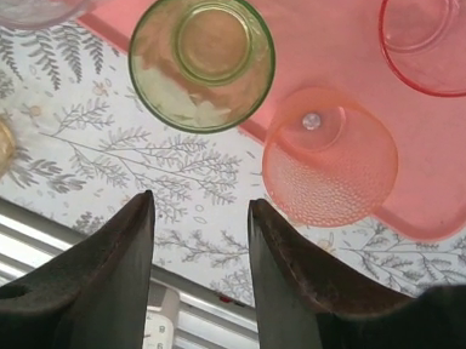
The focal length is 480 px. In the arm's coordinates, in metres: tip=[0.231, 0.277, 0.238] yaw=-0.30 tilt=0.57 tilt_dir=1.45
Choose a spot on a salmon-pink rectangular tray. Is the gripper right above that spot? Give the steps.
Salmon-pink rectangular tray: pixel (461, 146)
Going straight down, the gripper lands at: (232, 99)
Error right in the picture ≈ 0.172 m
Error up in the picture ≈ -0.044 m
Picture right, in the arm's axes = (cos(yaw), sin(yaw)) = (cos(-0.30), sin(-0.30)) = (0.955, -0.296)
Picture up, in the arm's axes = (-sin(yaw), cos(yaw)) = (0.296, 0.955)
Move = error right × picture right + error up × picture up = 0.172 × (0.955, -0.296) + (-0.044) × (0.296, 0.955) = (0.151, -0.093) m
New position = tip + move = (0.231, 0.277) + (0.151, -0.093) = (0.382, 0.184) m
Length of the move = √(0.151² + (-0.093)²) = 0.177 m
Lined up (within 0.02 m)? 0.177 ≥ 0.02, so no
